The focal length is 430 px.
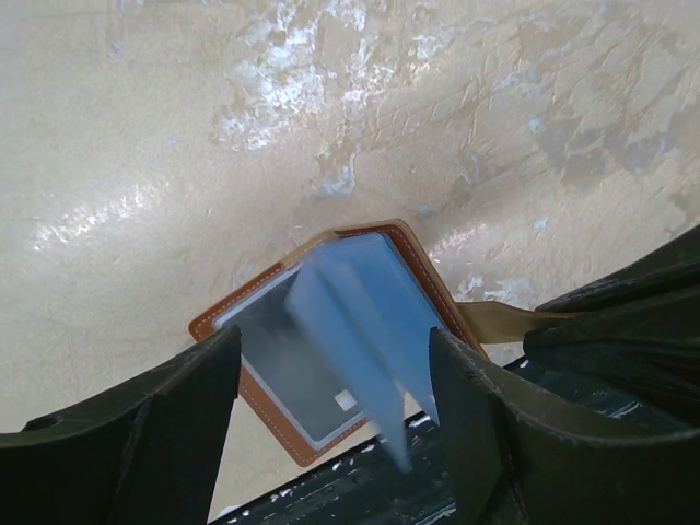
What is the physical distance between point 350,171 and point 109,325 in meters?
0.14

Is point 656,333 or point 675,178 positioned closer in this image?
point 656,333

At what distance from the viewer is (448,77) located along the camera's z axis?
21.5 cm

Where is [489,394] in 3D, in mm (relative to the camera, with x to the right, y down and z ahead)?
(27, 26, 87)

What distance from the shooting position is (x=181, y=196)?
0.672 ft

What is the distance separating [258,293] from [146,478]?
14.0 cm

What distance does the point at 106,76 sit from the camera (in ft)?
0.62

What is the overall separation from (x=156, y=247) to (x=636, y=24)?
27.6cm

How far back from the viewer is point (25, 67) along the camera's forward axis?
0.603 ft

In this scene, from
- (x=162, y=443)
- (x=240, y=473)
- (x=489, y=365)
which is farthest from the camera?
(x=240, y=473)

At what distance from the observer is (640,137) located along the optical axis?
24.0cm

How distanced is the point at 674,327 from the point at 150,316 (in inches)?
8.36

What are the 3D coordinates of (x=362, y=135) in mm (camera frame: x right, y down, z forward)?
(3, -66, 214)

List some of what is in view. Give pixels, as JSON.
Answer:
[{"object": "grey card", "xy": [287, 377]}]

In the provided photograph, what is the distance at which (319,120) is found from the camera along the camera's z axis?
0.21m

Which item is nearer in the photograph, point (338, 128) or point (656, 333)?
point (656, 333)

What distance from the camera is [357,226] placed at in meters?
0.22

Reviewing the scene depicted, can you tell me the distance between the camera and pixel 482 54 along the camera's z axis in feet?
0.71
